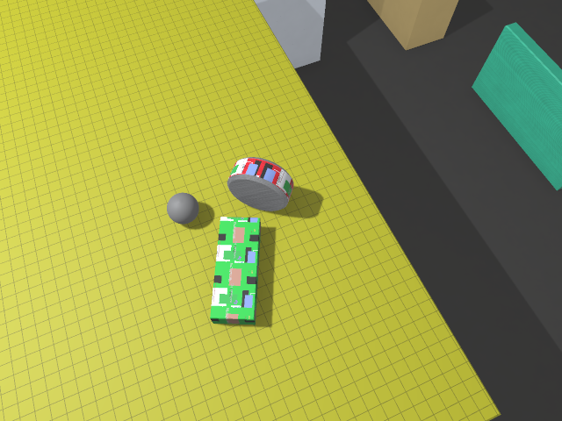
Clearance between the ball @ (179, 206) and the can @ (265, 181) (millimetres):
46 mm
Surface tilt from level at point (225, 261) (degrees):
0 deg
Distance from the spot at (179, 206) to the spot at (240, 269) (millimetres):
117 mm
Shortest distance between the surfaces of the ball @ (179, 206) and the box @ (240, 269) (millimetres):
34 mm
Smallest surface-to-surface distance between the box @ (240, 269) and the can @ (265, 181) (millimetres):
23 mm
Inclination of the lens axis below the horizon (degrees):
63 deg
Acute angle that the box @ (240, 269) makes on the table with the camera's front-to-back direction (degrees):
2 deg
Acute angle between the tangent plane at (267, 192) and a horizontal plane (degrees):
90 deg
